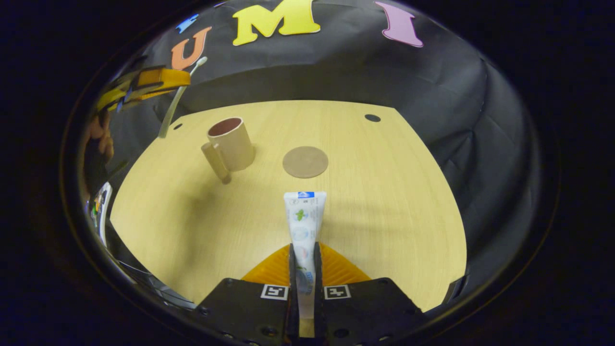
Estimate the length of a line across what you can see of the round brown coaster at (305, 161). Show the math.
Actual size ≈ 8.9 cm
Opposite edges: (282, 162), (328, 162)
Apparent size = 328 - 282 = 46 px
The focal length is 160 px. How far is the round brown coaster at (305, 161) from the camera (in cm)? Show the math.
Depth = focal length * actual size / apparent size = 160 * 8.9 / 46 = 31.0 cm
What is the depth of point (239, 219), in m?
0.22
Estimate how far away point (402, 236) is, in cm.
19.2
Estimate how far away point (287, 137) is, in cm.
35.8
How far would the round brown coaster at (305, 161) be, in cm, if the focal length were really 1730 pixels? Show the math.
Depth = focal length * actual size / apparent size = 1730 * 8.9 / 46 = 334.7 cm
